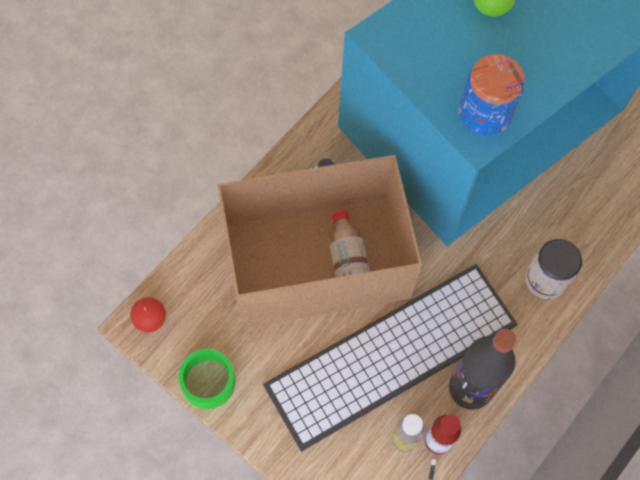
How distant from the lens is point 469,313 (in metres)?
1.675

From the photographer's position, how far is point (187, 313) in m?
1.682

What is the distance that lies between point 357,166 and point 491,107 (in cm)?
30.3

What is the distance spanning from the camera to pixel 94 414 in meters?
2.380

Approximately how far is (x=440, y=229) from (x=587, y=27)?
1.381 ft

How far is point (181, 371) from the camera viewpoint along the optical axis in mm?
1594

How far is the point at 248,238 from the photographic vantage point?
173.3 centimetres

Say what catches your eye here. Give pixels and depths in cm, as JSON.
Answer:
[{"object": "bottle", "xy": [407, 433], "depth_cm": 149.6}]

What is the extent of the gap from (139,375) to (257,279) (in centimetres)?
83.6

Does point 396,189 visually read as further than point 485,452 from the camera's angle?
No

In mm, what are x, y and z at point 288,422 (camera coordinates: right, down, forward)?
(-52, 303, 1600)

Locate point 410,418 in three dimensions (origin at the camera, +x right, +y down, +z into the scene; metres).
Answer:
(0.140, 0.277, 1.495)

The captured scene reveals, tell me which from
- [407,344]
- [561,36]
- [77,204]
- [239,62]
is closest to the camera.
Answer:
[561,36]

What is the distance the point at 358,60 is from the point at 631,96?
570 millimetres

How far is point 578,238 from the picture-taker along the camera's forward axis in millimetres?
1748

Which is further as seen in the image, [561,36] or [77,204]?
[77,204]

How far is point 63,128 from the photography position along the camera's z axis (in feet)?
8.769

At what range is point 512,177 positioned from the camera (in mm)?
1782
